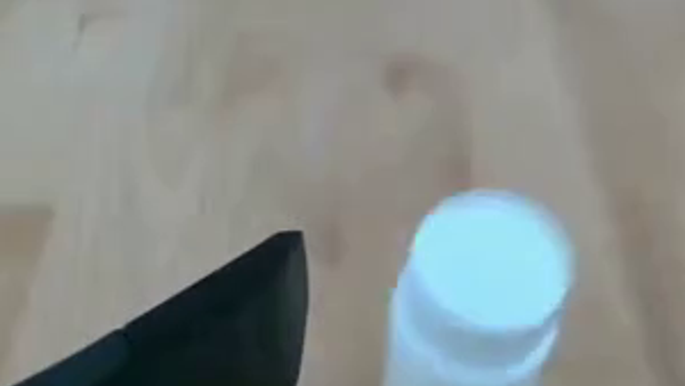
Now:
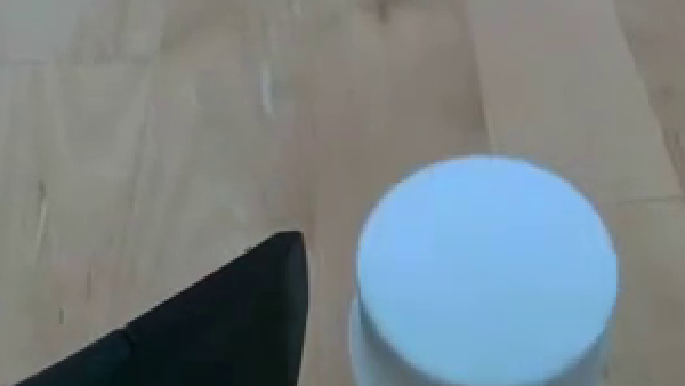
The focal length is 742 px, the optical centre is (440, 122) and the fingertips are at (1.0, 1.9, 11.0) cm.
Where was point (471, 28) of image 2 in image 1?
[464, 108]
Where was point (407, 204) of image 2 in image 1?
[441, 231]
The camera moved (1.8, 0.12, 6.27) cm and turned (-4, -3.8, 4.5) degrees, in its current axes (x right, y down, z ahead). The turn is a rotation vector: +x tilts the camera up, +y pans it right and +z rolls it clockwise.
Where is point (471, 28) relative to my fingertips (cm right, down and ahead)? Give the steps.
Match in image 1: (464, 108)
Lens distortion: small
Corrected for the turn = (464, 108) rotated by (4, 3.8, -4.5) degrees = (510, 52)
Disparity in x = 510 − 471 = 39 px
Pixels from centre = 510 − 440 = 70 px
Depth = (focal length × move right − pixels from centre × move ahead) / disparity = (742 × 1.8 − 70 × 6.27) / 39 = (1335.6 − 438.9) / 39 = 896.7 / 39 = 23.0 cm
Right of the camera = (x − centre x) × depth / focal length = (471 − 440) × 23.0 / 742 = 1.0 cm
Down from the camera = (y − centre y) × depth / focal length = (28 − 122) × 23.0 / 742 = -2.9 cm
Offset = (right, down, depth) − fingertips = (1.0, -2.9, 23.0) − (1.0, 1.9, 11.0) = (0.0, -4.8, 12.0) cm
If I closed now, would that point be between the fingertips? no
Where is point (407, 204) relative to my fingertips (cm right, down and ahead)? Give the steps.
Match in image 1: (441, 231)
Lens distortion: small
Corrected for the turn = (441, 231) rotated by (4, 3.8, -4.5) degrees = (497, 176)
Disparity in x = 497 − 407 = 90 px
Pixels from centre = 497 − 440 = 57 px
Depth = (focal length × move right − pixels from centre × move ahead) / disparity = (742 × 1.8 − 57 × 6.27) / 90 = (1335.6 − 357.39) / 90 = 978.21 / 90 = 10.9 cm
Right of the camera = (x − centre x) × depth / focal length = (407 − 440) × 10.9 / 742 = -0.5 cm
Down from the camera = (y − centre y) × depth / focal length = (204 − 122) × 10.9 / 742 = 1.2 cm
Offset = (right, down, depth) − fingertips = (-0.5, 1.2, 10.9) − (1.0, 1.9, 11.0) = (-1.5, -0.7, -0.1) cm
If I closed now, would that point be between the fingertips? yes
